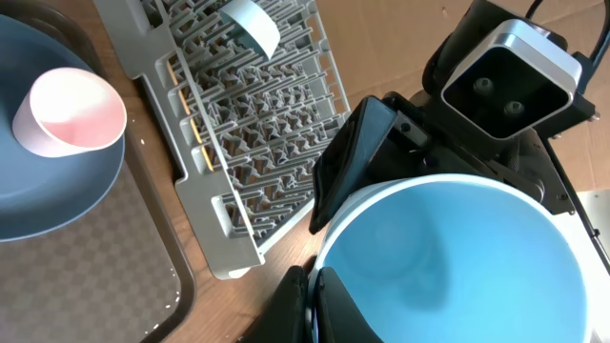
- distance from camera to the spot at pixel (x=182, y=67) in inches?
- 14.8 inches
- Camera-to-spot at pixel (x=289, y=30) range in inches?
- 27.8 inches
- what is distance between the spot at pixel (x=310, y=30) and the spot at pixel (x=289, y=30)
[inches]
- 2.1 inches
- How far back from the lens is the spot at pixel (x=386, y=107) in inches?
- 6.6 inches
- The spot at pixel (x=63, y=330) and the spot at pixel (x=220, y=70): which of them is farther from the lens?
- the spot at pixel (x=220, y=70)
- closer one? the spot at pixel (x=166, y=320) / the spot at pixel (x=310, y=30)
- the spot at pixel (x=166, y=320)
